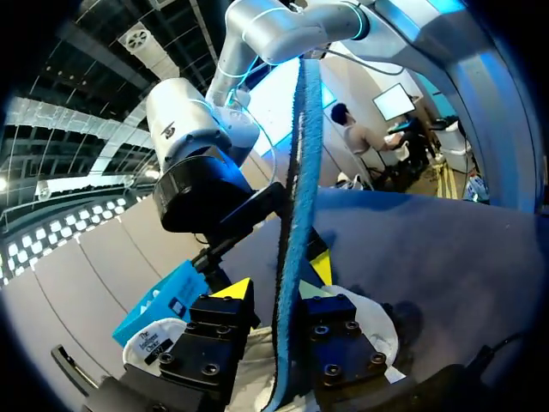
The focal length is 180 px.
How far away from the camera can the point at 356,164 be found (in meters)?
1.855

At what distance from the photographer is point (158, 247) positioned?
215.3 centimetres

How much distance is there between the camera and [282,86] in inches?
58.38

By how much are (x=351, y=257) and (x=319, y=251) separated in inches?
7.15

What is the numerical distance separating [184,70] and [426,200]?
5369 millimetres

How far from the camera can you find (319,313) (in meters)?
0.070

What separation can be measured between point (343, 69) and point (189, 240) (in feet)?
11.200

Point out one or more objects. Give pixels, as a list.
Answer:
- insole (296, 172)

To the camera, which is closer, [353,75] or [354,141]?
[354,141]

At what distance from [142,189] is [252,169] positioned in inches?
244.91

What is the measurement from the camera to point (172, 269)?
217.5cm

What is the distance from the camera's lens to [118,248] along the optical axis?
5.478 ft

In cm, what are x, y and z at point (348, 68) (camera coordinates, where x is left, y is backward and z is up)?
(-107.7, -182.7, 202.3)

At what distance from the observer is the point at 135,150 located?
448.6 centimetres

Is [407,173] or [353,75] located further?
[353,75]

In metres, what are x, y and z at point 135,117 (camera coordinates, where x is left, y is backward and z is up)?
(3.613, -3.246, 2.436)

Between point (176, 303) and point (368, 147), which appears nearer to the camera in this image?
point (176, 303)

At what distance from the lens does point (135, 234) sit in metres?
1.956
